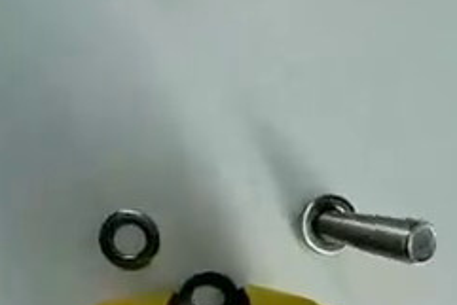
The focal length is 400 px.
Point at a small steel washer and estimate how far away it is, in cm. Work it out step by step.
Position in the image: (127, 216)
Edges: (99, 240), (158, 240)
Span in pixels = 158 - 99 = 59 px
Real span ≈ 1.9 cm
Depth = focal length * real span / span in pixels = 400 * 1.9 / 59 = 12.9 cm
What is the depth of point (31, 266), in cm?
12.0
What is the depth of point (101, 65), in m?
0.133
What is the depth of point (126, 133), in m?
0.129
